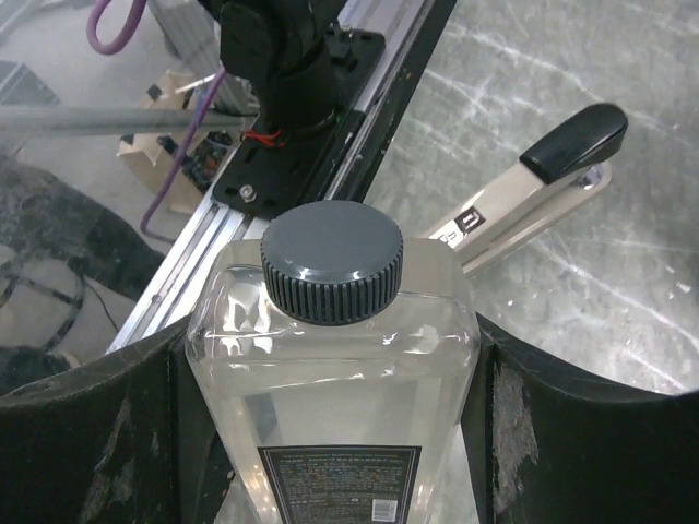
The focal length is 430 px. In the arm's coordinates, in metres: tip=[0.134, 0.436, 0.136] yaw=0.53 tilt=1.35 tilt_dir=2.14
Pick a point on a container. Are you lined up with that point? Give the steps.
Container: at (333, 332)
Spot straight below the gripper: (348, 307)
Error right in the image ≈ 0.006 m (measured parallel to the ground, though from here the point appears left of the landing spot)
Error up in the image ≈ -0.024 m
Image right, in the arm's axes = (cos(yaw), sin(yaw)) = (cos(0.53), sin(0.53)) = (0.863, 0.506)
Image up, in the arm's axes = (-sin(yaw), cos(yaw)) = (-0.506, 0.863)
Move = error right × image right + error up × image up = 0.006 × (0.863, 0.506) + (-0.024) × (-0.506, 0.863) = (0.017, -0.018) m
Target = tip + move = (0.134, 0.436) + (0.017, -0.018) = (0.151, 0.418) m
Distance to move = √(0.017² + (-0.018)²) = 0.025 m
Lined up (within 0.02 m)? 0.025 ≥ 0.02, so no
